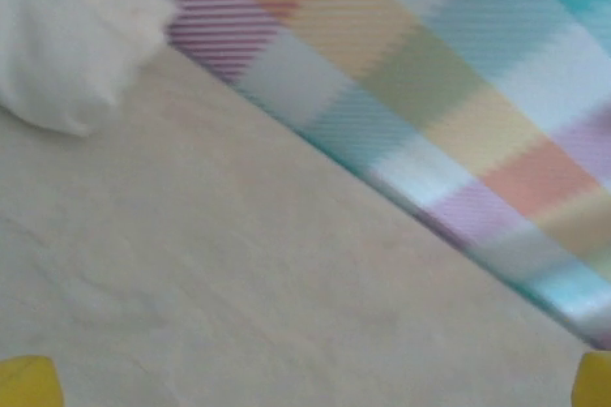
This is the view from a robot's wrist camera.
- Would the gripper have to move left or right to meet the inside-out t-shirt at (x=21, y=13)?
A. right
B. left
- B
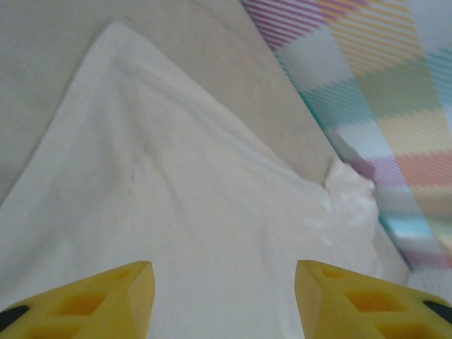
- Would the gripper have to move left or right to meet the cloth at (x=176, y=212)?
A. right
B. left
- B
